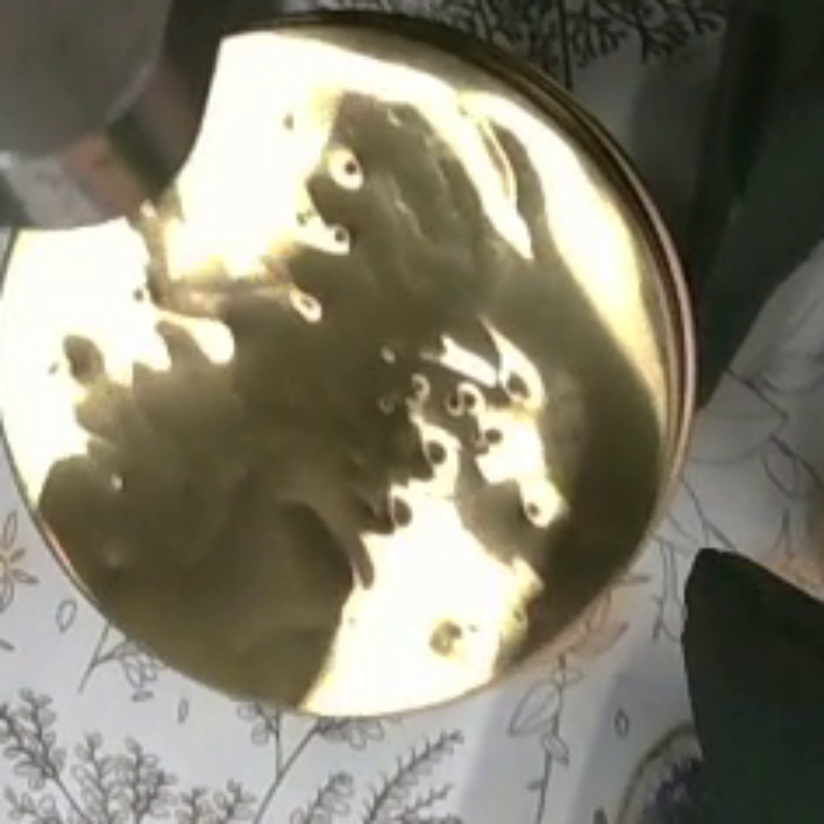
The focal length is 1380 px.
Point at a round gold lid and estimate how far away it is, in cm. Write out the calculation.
Position in the image: (340, 410)
Opposite edges: (103, 610), (603, 143)
Size in the image = √((603 - 103)² + (610 - 143)²) = 684 px
True size ≈ 8.1 cm
Depth = focal length × true size / size in the image = 1380 × 8.1 / 684 = 16.3 cm
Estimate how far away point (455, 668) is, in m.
0.16
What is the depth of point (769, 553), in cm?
21.8
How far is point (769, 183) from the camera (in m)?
0.15
